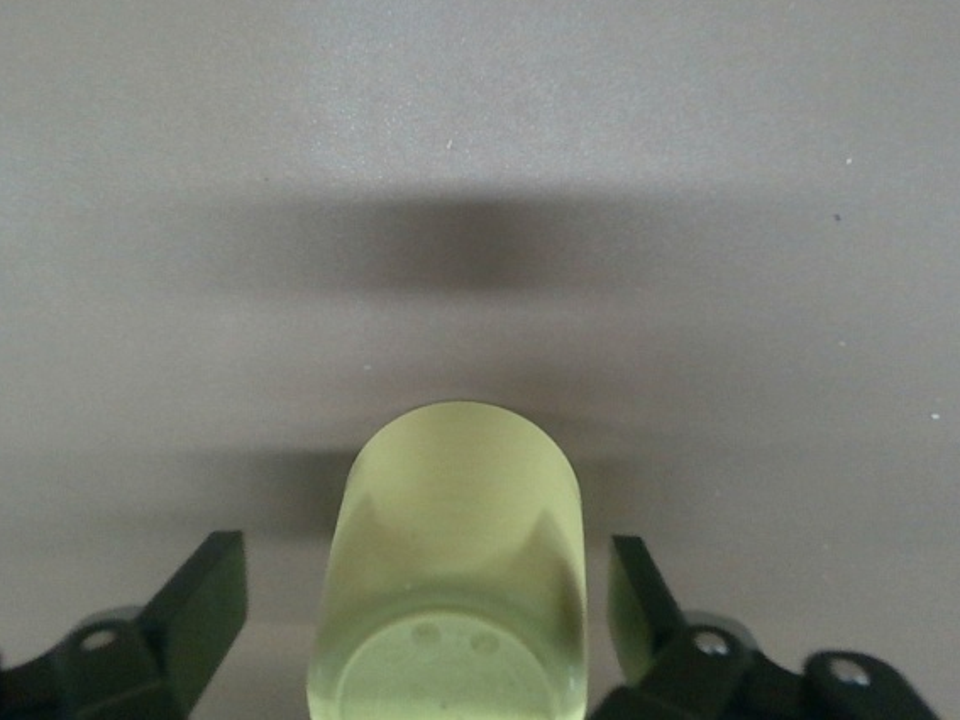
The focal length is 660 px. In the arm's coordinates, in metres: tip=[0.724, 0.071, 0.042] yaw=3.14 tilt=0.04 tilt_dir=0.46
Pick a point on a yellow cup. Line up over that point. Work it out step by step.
Yellow cup: pixel (447, 585)
Where the gripper would land: (433, 554)
Error right in the image ≈ 0.006 m
Error up in the image ≈ 0.012 m, after correcting for the viewing angle (in raw pixels, the point is below the landing spot)
Image right, in the arm's axes = (cos(yaw), sin(yaw)) = (cos(3.14), sin(3.14)) = (-1.000, 0.002)
Image up, in the arm's axes = (-sin(yaw), cos(yaw)) = (-0.002, -1.000)
Move = error right × image right + error up × image up = 0.006 × (-1.000, 0.002) + 0.012 × (-0.002, -1.000) = (-0.006, -0.012) m
New position = tip + move = (0.724, 0.071) + (-0.006, -0.012) = (0.718, 0.059) m
Length of the move = √((-0.006)² + (-0.012)²) = 0.013 m
Lined up before moving (within 0.02 m)? 0.013 < 0.02, so yes
